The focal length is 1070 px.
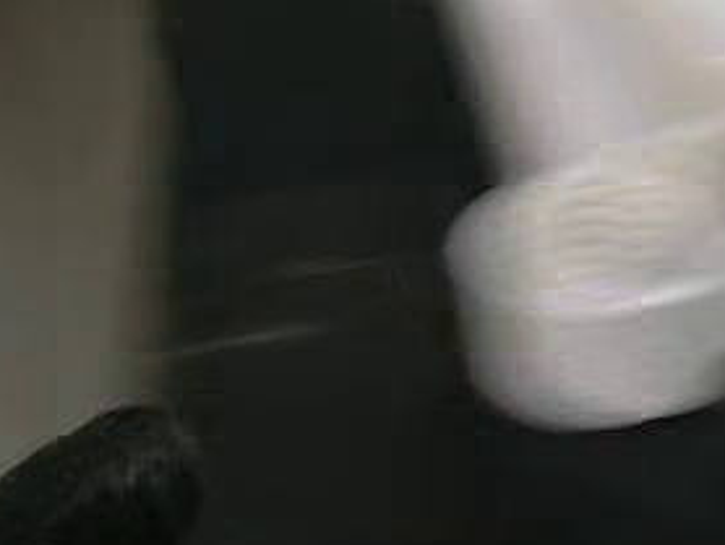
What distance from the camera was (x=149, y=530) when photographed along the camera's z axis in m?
0.088

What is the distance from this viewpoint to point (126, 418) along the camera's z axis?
3.79 inches

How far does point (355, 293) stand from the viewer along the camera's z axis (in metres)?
0.270

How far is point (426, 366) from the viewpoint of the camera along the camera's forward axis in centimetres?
24.2

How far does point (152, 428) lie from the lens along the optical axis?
9.6 centimetres

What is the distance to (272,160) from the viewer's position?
333 mm

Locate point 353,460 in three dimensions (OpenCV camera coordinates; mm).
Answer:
(-2, 40, 222)

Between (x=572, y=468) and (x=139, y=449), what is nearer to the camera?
(x=139, y=449)

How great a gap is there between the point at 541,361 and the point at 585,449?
0.024 metres

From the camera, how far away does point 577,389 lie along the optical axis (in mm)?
207

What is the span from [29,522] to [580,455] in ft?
0.504

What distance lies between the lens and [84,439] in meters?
0.089

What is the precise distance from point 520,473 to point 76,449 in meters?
0.138

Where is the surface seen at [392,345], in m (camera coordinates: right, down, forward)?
(0.007, 0.017, 0.250)

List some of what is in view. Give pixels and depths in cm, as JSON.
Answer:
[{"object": "round socket", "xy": [601, 298], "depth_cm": 20.0}]

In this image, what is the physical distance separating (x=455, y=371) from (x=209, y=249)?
0.091m

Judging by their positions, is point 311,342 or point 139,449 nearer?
point 139,449
